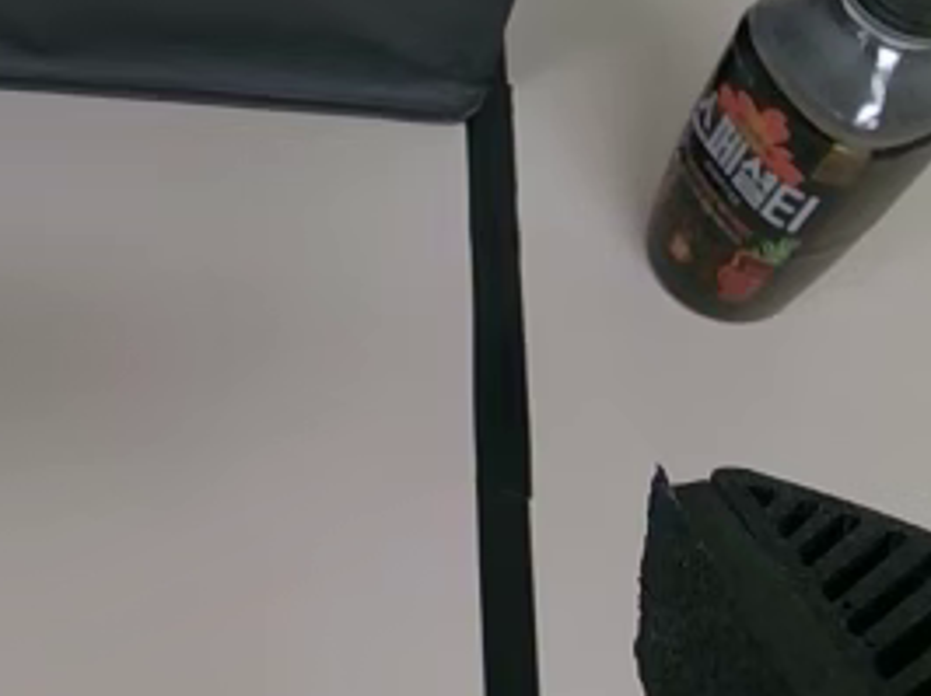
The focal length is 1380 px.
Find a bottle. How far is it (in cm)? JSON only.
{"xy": [848, 75], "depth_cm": 39.5}
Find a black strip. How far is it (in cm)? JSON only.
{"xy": [498, 313], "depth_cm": 50.2}
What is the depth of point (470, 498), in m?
0.470
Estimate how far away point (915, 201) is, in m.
0.536
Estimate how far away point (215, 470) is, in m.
0.468
